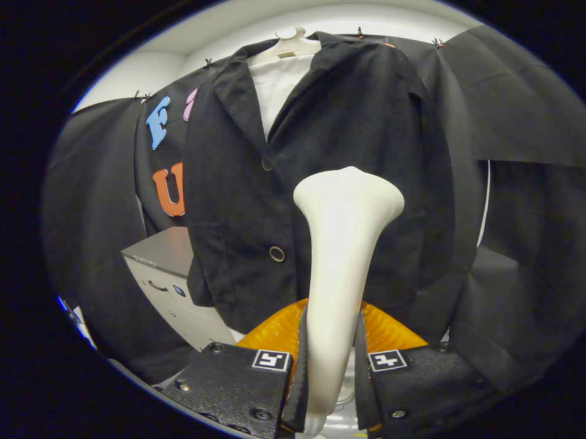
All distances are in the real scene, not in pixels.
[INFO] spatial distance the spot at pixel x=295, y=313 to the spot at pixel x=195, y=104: 42 cm.
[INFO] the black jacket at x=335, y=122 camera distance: 20 cm.
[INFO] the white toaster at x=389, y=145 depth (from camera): No white toaster in view.
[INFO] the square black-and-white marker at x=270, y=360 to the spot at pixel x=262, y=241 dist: 19 cm.
